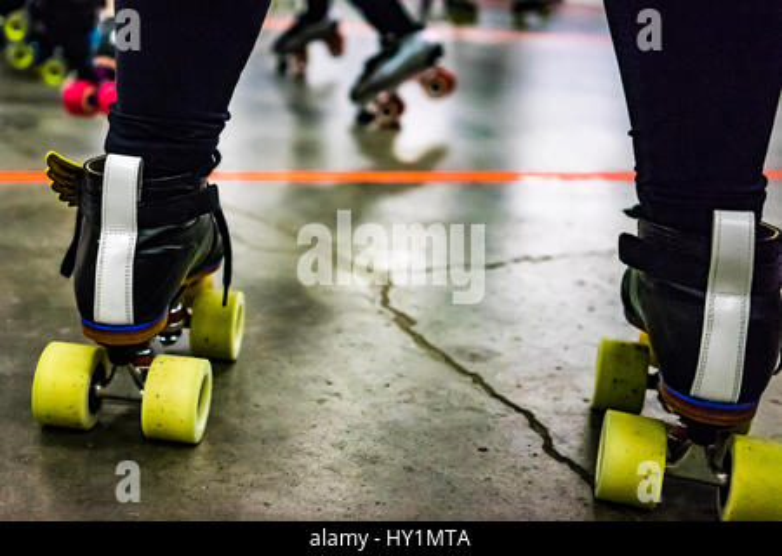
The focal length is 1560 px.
Would the yellow skate wheel at (631, 459) make it through a 0.76 inches-wide passage?
(1) No (2) Yes
(1)
please estimate depth for the yellow skate wheel at (631, 459)
(1) 86.4 inches (2) 42.4 inches
(2)
Estimate the white stripe on skate boot at (727, 308)'s real width, not how big it looks in the image.
(1) 1.1 inches (2) 1.8 inches
(1)
Find the distance between the roller skate at (139, 299) and the camera.
(1) 43.6 inches (2) 25.0 inches
(1)
